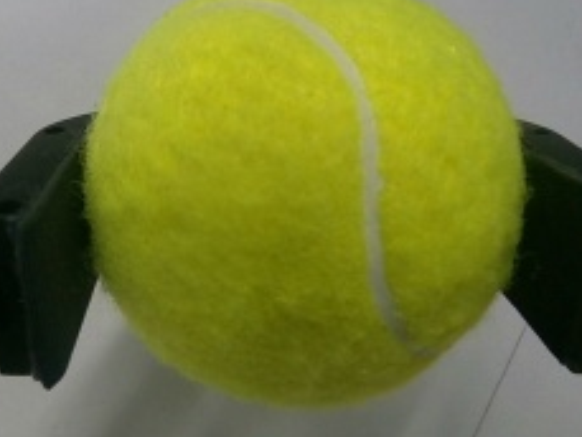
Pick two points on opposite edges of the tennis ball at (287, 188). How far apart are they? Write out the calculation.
Actual span ≈ 7.0 cm
Edges: (87, 188), (524, 188)
Span in the image = 524 - 87 = 437 px
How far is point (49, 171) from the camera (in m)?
0.086
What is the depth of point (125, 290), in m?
0.088
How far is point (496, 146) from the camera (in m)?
0.081
